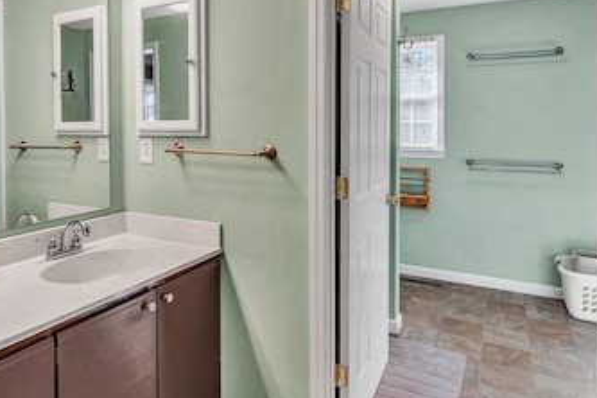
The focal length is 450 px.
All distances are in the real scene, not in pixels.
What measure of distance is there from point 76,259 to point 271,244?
31.6 inches

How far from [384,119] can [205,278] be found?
4.30 feet

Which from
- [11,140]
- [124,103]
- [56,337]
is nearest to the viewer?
[56,337]

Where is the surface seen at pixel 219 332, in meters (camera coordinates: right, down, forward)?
(-0.35, 0.57, 1.98)

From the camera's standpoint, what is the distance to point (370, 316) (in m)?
2.28

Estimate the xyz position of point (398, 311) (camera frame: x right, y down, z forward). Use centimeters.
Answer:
(69, 77, 330)

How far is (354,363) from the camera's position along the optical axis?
1984 millimetres

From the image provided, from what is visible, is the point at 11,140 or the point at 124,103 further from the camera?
the point at 124,103

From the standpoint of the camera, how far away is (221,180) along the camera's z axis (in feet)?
6.24

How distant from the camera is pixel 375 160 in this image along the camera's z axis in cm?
226

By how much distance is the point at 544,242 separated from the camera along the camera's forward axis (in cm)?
376

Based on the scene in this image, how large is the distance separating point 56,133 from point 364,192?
1403 millimetres

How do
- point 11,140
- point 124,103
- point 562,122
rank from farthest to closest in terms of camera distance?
point 562,122
point 124,103
point 11,140

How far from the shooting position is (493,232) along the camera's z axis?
153 inches

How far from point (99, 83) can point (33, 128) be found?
0.37 m

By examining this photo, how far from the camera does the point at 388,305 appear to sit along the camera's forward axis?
9.13ft

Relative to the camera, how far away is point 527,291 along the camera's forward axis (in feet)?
12.6

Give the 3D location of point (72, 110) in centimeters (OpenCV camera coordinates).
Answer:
(-103, -41, 191)

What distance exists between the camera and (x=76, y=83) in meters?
1.90

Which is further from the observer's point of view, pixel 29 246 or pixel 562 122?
pixel 562 122

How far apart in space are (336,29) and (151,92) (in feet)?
2.94

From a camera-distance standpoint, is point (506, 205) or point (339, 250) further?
point (506, 205)

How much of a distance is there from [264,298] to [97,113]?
114cm
